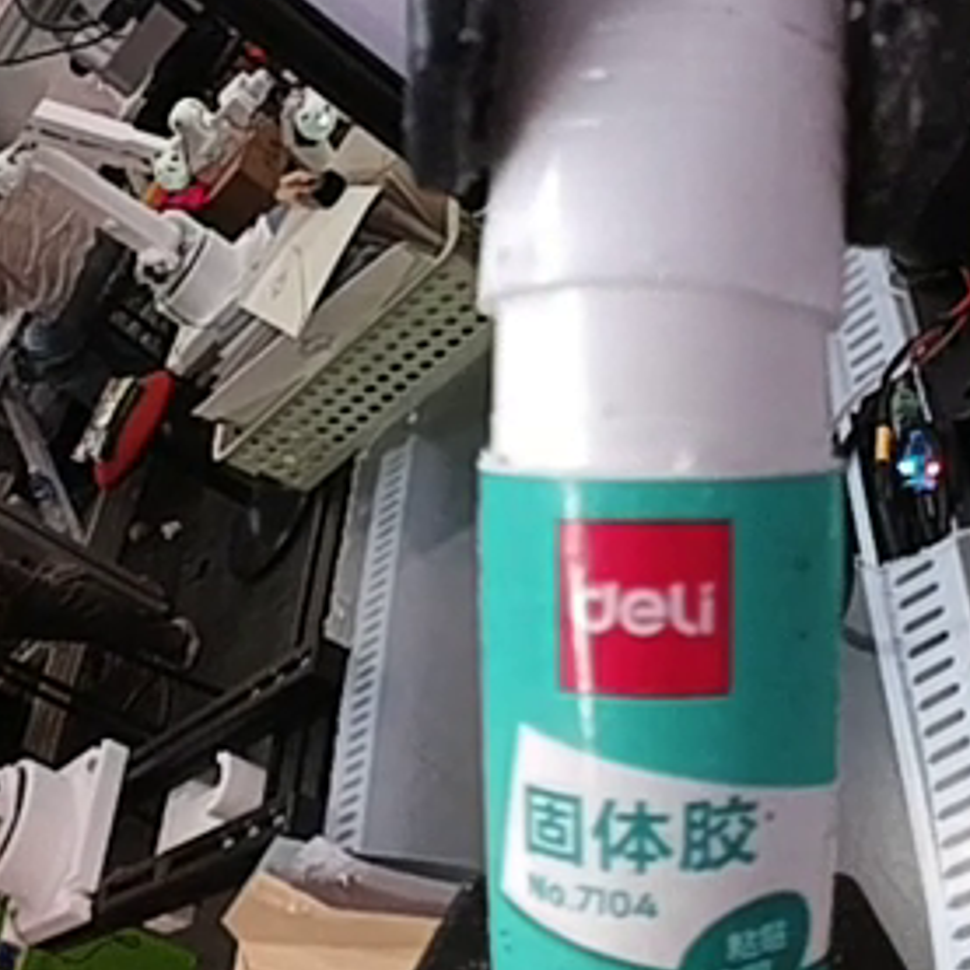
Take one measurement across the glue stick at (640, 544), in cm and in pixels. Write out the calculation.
Actual span ≈ 2.1 cm
Edge pixels: (481, 544), (842, 544)
Span in the image = 842 − 481 = 361 px
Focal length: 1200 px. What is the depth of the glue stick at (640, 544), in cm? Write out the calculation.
Depth = focal length × actual span ÷ span in the image = 1200 × 2.1 ÷ 361 = 7.0 cm
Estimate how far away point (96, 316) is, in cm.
306.8
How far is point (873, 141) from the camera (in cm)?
7.3
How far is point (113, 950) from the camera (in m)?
1.875
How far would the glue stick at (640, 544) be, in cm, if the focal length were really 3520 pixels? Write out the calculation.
Depth = focal length × actual span ÷ span in the image = 3520 × 2.1 ÷ 361 = 20.5 cm
